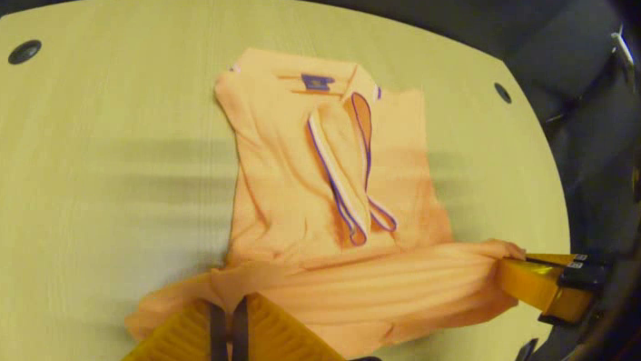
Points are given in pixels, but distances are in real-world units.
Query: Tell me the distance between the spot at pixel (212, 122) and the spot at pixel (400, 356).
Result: 38.5 cm
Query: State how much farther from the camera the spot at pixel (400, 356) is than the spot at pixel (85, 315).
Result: 8.7 cm
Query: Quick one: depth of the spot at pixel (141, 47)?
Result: 32.7 cm
